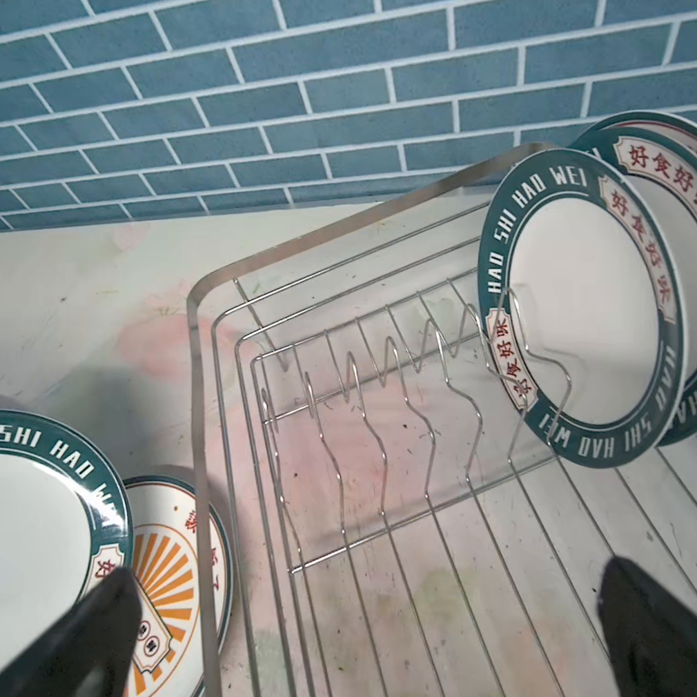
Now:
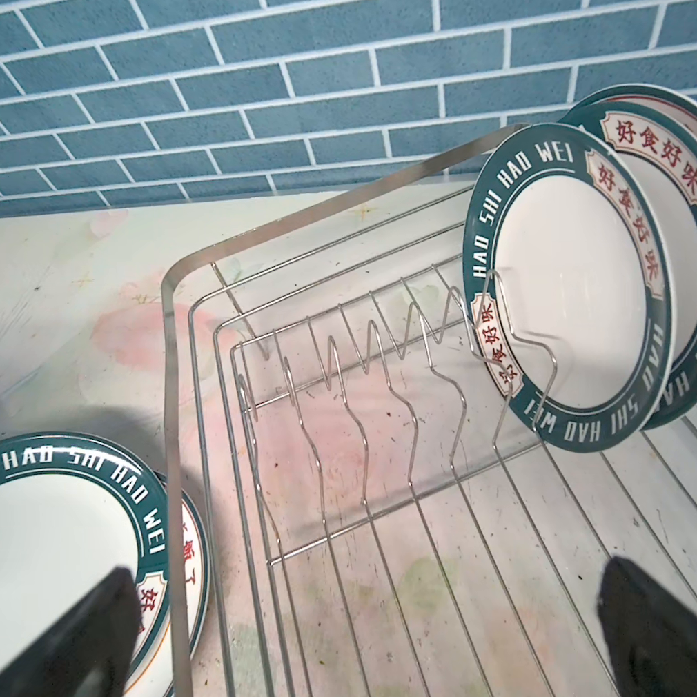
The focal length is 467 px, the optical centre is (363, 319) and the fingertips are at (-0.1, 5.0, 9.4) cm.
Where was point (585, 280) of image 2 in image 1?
[598, 301]
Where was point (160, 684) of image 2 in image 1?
[191, 679]
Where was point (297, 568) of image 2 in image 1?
[317, 577]
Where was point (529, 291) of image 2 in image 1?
[543, 309]
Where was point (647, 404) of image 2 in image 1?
[660, 422]
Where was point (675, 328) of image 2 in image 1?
[687, 350]
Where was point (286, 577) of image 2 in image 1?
[307, 585]
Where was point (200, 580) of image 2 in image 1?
[224, 586]
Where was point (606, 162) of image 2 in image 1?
[619, 189]
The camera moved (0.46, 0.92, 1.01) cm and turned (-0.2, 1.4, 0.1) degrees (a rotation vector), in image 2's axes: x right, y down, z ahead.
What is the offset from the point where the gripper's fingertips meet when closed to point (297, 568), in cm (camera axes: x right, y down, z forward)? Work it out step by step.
Same point in image 1: (317, 577)
Lens distortion: small
With the camera's turn undone = (317, 577) rotated by (0.2, -1.4, -0.1) degrees = (306, 576)
Parallax in x = 306 − 297 = 9 px, too small to triangulate
Depth ≈ 31.7 cm
Right of the camera ≈ -4.5 cm
Down from the camera ≈ 15.8 cm
Offset = (right, down, depth) − fingertips = (-4.5, 15.8, 31.7) − (-0.1, 5.0, 9.4) = (-4.4, 10.8, 22.3) cm
Between the fingers? no
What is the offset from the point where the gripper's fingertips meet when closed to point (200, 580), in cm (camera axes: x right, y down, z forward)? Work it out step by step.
Same point in image 1: (224, 586)
Lens distortion: small
With the camera's turn undone = (224, 586) rotated by (0.2, -1.4, -0.1) degrees = (212, 586)
Parallax in x = 212 − 200 = 12 px
Pixels from centre = 212 − 363 = -151 px
Depth = (focal length × move right − pixels from centre × move ahead) / parallax = (467 × 0.46 − (-151) × 1.01) / 12 = (214.82 − (-152.51)) / 12 = 367.33 / 12 = 30.6 cm
Right of the camera ≈ -10.8 cm
Down from the camera ≈ 16.0 cm
Offset = (right, down, depth) − fingertips = (-10.8, 16.0, 30.6) − (-0.1, 5.0, 9.4) = (-10.7, 11.0, 21.2) cm
Between the fingers? no
